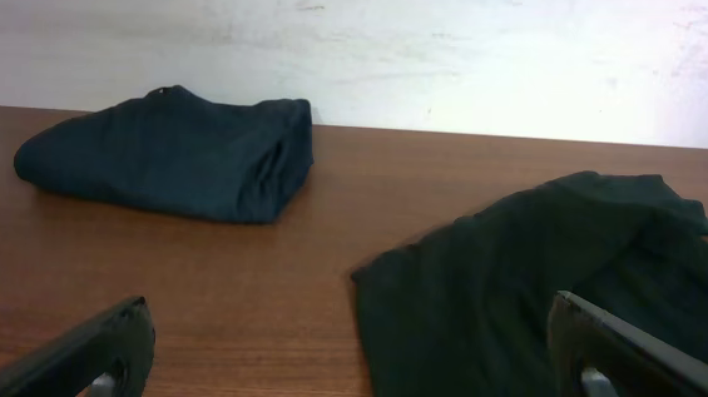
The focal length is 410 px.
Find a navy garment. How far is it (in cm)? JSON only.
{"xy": [174, 153], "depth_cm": 42.2}
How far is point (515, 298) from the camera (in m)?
0.336
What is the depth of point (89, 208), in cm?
40.5
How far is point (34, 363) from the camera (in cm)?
6.3
